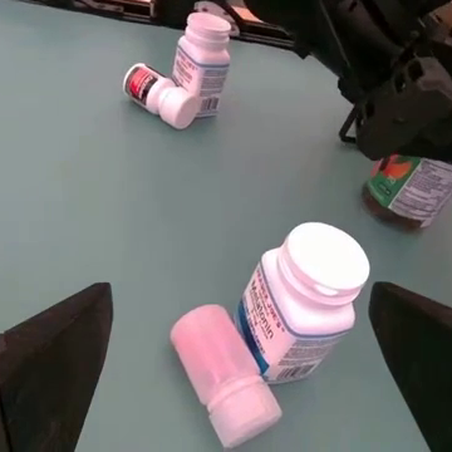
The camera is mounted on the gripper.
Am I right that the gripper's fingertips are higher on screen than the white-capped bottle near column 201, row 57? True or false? false
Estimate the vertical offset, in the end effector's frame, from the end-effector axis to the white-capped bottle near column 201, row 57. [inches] up 2.8 in
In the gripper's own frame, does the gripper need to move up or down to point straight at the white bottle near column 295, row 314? down
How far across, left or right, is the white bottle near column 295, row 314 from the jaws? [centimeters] right 3.1 cm
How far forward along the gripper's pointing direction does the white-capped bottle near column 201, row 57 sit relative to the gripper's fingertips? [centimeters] roughly 28.7 cm
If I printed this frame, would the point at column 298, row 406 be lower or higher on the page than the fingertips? lower
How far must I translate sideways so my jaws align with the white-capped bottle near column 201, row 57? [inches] left 0.4 in
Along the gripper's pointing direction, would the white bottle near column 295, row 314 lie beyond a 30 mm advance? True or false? true
